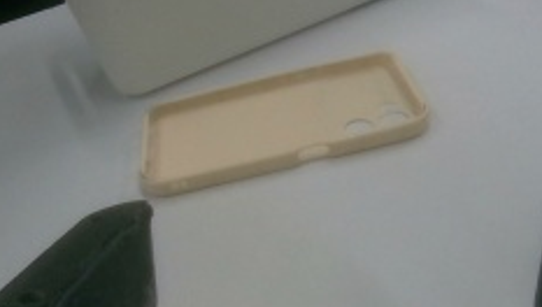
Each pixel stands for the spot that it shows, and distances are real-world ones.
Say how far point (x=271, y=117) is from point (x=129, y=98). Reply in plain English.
The vector from point (x=271, y=117) to point (x=129, y=98) has a length of 11 centimeters.
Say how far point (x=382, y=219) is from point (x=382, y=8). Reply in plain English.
The vector from point (x=382, y=219) to point (x=382, y=8) has a length of 21 centimeters.
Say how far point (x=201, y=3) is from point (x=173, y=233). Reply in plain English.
The vector from point (x=201, y=3) to point (x=173, y=233) has a length of 16 centimeters.
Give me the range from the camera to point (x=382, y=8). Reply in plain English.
From the viewpoint of this photo, point (x=382, y=8) is 40 centimeters away.
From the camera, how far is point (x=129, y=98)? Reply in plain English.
Along the camera's viewing axis, point (x=129, y=98) is 37 centimeters out.
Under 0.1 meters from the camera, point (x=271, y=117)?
nope
